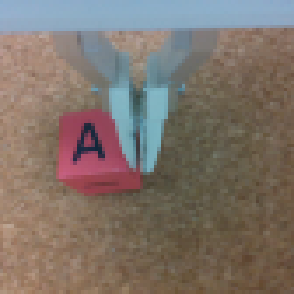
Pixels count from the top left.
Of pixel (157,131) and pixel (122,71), pixel (122,71) is higher.
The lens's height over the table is twenty centimetres.
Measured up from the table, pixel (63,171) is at two centimetres.
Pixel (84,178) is three centimetres above the table.
